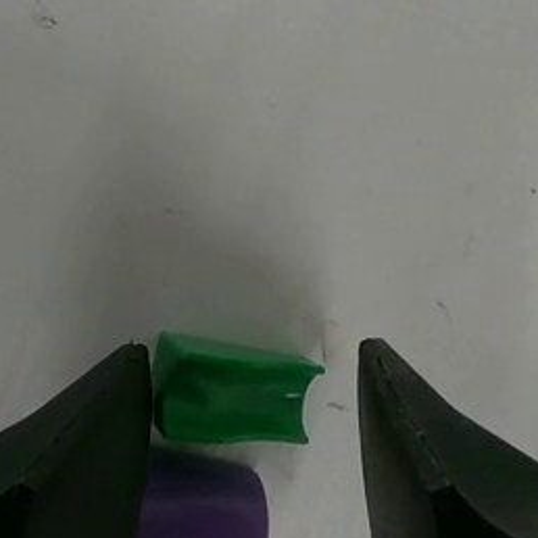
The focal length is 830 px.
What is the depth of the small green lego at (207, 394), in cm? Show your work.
Actual span ≈ 2.9 cm
Edge pixels: (153, 385), (303, 411)
Span in the image = sqrt((303 - 153)^2 + (411 - 385)^2) = 152 px
Distance from the camera = focal length * actual span / span in the image = 830 * 2.9 / 152 = 15.8 cm
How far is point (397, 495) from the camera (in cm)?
10.7
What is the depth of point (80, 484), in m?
0.10
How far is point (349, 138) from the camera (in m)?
0.17
